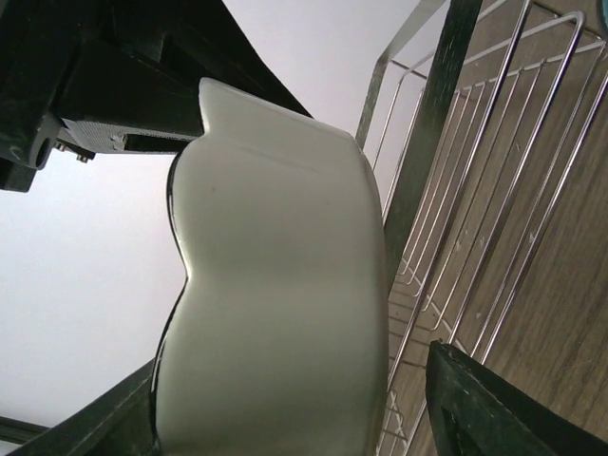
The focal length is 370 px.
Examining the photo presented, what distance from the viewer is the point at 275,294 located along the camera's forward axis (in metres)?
0.073

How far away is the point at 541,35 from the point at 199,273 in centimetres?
35.8

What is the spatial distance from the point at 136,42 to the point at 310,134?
6.5 cm

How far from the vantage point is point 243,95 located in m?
0.094

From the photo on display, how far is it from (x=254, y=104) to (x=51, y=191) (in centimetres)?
69.0

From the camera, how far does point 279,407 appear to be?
0.070 m

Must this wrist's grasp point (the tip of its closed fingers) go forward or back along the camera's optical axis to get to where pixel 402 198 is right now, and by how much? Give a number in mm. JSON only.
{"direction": "forward", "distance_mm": 86}

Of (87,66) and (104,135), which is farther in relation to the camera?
(104,135)

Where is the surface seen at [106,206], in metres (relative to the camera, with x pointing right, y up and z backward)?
(-0.348, 0.043, -0.641)

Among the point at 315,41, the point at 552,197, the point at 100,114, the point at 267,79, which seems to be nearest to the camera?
the point at 100,114

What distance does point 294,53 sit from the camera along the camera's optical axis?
0.589m

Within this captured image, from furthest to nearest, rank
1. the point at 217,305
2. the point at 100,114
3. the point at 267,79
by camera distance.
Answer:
the point at 267,79 > the point at 100,114 > the point at 217,305

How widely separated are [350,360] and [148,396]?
0.039 metres

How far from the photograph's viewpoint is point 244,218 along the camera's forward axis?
7.3 cm

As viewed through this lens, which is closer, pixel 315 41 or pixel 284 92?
pixel 284 92

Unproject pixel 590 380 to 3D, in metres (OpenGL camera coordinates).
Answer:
(0.137, -0.072, -0.178)

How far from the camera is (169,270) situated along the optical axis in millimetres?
671

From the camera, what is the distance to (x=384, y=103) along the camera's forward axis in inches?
23.85

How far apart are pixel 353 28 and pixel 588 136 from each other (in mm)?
453

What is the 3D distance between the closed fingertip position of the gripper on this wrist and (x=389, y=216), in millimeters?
105

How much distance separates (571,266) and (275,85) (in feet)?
0.636

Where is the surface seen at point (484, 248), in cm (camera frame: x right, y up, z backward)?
(14.7, -1.4, -30.9)

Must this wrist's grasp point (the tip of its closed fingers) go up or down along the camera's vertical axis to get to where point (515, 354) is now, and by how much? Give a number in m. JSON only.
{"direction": "down", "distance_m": 0.045}

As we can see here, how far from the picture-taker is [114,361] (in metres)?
0.717

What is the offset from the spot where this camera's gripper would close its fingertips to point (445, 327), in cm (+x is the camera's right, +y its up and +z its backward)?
(12.7, -5.5, -25.1)

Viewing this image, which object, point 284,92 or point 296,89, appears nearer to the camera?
point 284,92

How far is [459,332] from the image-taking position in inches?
12.42
